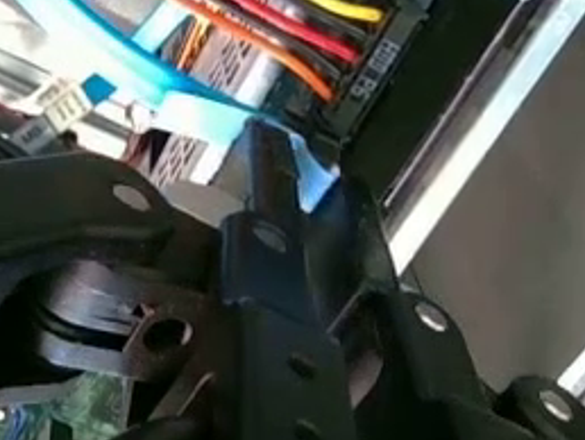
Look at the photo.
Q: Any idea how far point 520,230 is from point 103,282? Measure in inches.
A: ~6.6 inches
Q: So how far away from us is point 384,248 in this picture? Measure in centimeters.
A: ~13.6 centimeters
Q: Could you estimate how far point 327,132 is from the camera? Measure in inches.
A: ~6.1 inches
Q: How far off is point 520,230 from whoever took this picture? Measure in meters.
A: ~0.249 meters
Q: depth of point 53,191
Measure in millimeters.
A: ~102 millimeters
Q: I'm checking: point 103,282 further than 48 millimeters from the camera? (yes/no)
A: yes
